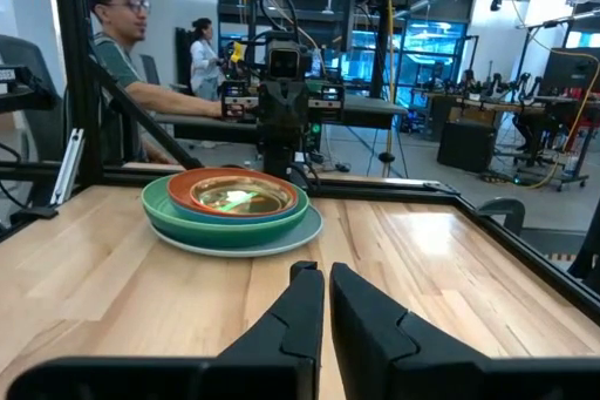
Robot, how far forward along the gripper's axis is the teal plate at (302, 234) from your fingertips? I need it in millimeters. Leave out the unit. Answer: 402
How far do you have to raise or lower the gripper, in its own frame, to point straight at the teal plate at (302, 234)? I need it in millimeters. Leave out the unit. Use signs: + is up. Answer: -164
